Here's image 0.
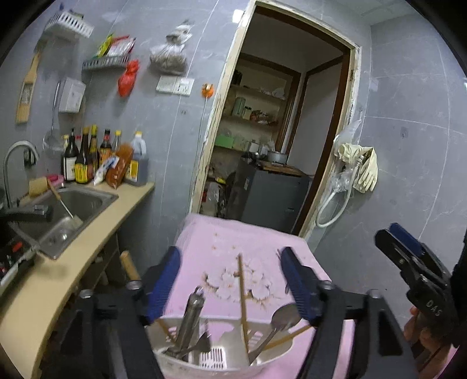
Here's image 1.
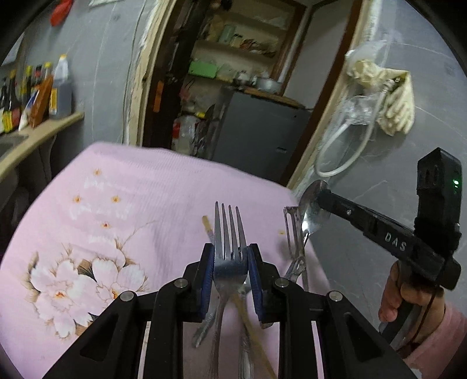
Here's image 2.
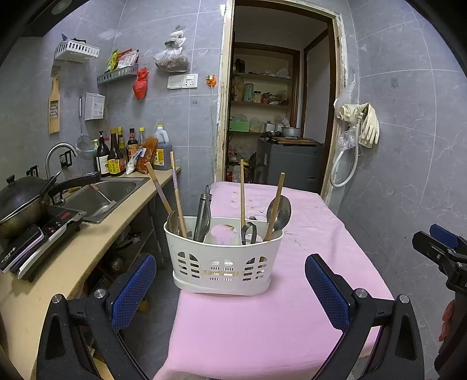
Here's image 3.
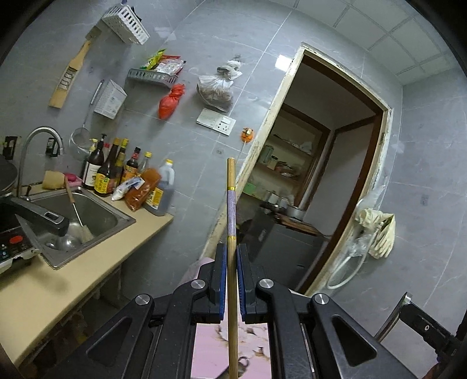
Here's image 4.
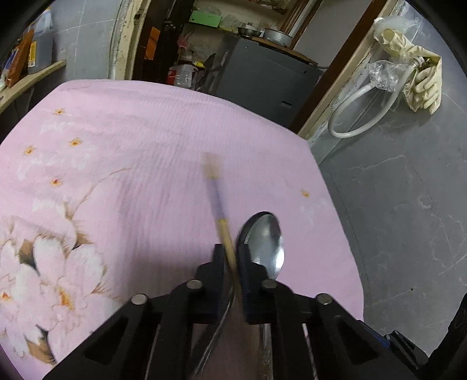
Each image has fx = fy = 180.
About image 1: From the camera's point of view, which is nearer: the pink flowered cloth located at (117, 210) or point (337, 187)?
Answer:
The pink flowered cloth located at (117, 210)
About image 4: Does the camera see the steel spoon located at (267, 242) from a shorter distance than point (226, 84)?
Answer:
Yes
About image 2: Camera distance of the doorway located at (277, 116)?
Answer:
79.6 in
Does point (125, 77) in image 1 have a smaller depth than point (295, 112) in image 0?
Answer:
Yes
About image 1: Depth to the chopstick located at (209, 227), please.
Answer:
9.8 in
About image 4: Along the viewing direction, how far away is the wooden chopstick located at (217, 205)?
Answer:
5.9 in
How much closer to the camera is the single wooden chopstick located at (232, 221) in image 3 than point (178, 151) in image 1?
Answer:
52.7 in
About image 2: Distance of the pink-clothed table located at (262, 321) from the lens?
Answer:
9.8 in
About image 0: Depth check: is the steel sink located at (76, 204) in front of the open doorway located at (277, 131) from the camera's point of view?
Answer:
Yes
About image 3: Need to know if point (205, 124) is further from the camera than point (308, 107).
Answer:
No
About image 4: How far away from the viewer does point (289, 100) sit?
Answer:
32.7 in
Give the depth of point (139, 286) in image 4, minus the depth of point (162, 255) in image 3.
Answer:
-31.8 in
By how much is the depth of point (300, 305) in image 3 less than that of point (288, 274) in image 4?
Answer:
2.8 in
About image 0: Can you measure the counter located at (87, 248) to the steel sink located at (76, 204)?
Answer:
15.5 in
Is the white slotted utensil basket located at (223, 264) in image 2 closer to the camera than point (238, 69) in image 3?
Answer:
Yes
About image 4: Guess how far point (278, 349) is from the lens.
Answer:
1.7 in
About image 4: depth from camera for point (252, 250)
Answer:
4.9 in
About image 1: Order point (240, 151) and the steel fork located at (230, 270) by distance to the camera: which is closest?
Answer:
The steel fork located at (230, 270)
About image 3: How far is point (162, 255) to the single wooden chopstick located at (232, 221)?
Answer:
34.9 in
